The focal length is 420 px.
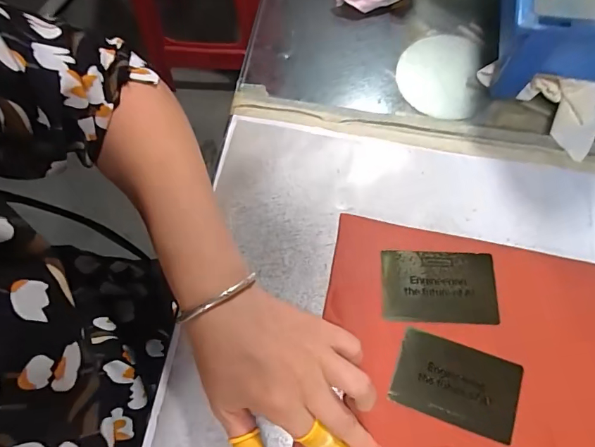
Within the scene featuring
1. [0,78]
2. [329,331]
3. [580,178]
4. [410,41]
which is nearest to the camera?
[0,78]

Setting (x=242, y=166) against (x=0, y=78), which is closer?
(x=0, y=78)

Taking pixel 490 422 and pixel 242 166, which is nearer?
pixel 490 422

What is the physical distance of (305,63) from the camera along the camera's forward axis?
15.41 inches

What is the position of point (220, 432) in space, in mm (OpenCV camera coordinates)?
(-53, 142, 282)

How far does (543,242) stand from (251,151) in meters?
0.246

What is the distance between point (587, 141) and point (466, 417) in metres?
0.250

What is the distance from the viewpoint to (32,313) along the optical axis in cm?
17.8

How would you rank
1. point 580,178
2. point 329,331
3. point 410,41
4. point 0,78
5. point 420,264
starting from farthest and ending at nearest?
point 410,41, point 580,178, point 420,264, point 329,331, point 0,78

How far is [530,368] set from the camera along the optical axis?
0.291m

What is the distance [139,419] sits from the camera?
0.323m

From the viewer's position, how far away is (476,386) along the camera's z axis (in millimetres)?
286

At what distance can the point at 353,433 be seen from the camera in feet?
0.834

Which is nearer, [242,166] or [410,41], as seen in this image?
[242,166]

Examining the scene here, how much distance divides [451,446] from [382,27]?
1.185 feet

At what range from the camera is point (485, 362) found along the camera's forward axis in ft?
0.956

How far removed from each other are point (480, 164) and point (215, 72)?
1085mm

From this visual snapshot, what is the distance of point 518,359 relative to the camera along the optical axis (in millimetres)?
292

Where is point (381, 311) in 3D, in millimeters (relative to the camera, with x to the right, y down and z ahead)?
(62, 64, 304)

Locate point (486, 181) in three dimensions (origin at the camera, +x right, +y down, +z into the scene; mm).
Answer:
(156, -35, 343)

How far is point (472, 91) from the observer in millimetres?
395

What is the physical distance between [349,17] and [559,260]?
0.942ft

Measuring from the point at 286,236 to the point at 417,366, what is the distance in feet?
0.441
